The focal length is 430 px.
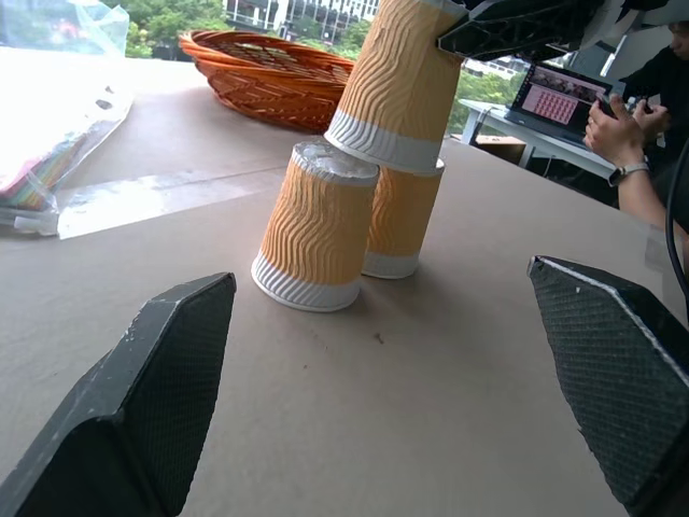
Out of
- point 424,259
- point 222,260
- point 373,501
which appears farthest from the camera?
point 424,259

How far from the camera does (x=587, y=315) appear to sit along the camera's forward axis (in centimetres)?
8.0

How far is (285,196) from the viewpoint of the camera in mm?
239

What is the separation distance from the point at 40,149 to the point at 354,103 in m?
0.22

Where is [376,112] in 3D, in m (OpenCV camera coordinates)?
(0.018, -0.084, 0.242)

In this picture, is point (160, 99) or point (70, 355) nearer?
point (70, 355)

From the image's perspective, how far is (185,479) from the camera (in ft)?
0.24

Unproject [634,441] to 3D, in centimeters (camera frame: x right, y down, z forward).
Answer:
(4.6, 2.9, 6.6)

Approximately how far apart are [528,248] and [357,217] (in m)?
0.26

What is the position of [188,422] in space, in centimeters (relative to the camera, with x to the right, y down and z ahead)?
(-2.7, 2.9, 7.4)

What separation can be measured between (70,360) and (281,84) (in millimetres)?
386

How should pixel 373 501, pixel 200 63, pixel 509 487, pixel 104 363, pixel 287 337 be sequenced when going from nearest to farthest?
pixel 104 363 < pixel 373 501 < pixel 509 487 < pixel 287 337 < pixel 200 63

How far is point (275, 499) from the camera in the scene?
0.15 metres

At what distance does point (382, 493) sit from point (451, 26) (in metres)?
0.23

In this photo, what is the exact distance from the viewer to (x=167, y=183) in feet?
1.11

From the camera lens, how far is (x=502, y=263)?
37.9 cm

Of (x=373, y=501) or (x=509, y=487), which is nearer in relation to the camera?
(x=373, y=501)

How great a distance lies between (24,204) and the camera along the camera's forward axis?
0.24m

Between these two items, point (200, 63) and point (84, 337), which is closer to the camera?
point (84, 337)

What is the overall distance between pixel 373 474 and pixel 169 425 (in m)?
0.13

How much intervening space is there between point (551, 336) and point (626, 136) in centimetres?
90.8

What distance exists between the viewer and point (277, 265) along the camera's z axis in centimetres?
24.8

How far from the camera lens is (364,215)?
24.3 centimetres
